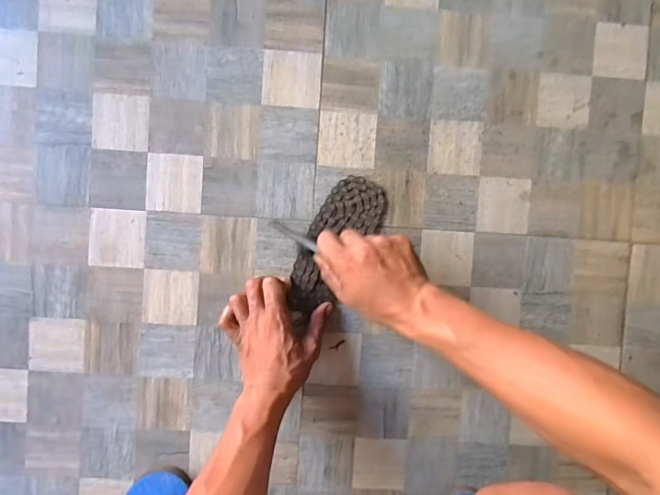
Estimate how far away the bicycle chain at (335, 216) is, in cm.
55.7
